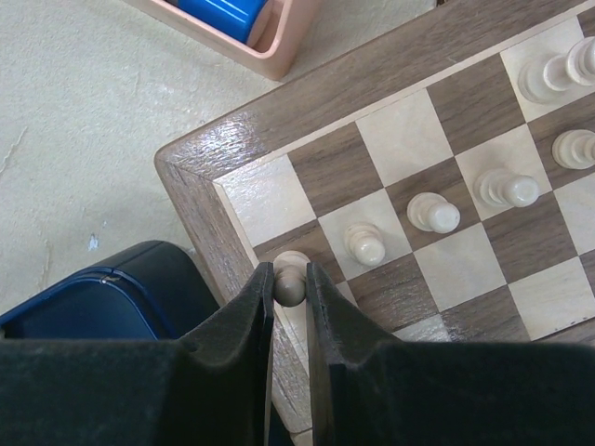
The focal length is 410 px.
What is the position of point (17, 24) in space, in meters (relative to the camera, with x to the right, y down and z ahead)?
(-0.133, -0.094, 0.189)

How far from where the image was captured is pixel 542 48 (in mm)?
156

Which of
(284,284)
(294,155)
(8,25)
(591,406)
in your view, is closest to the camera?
(591,406)

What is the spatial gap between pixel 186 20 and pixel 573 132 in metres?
0.152

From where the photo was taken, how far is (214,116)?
191 millimetres

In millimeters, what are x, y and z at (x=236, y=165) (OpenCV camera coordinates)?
(-26, -24, 169)

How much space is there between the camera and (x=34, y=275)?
0.209m

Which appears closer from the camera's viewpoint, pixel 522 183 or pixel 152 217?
pixel 522 183

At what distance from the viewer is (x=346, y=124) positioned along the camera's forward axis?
0.164m

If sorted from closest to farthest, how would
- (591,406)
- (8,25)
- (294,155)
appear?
(591,406) < (294,155) < (8,25)

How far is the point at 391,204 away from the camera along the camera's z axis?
16.8 cm

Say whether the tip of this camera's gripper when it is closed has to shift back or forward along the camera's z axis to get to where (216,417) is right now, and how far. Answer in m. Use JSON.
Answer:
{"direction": "back", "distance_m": 0.097}

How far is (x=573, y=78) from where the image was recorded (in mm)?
128

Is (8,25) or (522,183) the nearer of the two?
(522,183)

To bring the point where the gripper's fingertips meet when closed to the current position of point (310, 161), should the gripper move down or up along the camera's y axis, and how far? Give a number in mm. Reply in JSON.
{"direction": "up", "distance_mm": 43}

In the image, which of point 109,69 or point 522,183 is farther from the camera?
point 109,69

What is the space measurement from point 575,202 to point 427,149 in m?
0.064

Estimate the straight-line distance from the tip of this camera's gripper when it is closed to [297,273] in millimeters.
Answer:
10

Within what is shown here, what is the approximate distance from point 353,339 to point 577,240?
13.7 centimetres

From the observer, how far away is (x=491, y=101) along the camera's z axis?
0.525 feet

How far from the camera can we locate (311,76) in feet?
0.533

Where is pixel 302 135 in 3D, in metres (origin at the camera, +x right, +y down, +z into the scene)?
(0.002, -0.036, 0.166)

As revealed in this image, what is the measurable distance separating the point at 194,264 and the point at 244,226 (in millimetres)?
46

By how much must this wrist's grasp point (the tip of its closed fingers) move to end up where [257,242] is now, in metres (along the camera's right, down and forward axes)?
(-0.015, -0.009, 0.024)

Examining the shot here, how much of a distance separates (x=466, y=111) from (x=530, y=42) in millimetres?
35

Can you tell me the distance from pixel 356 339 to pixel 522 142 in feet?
0.417

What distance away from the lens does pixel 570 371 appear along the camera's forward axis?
0.032 metres
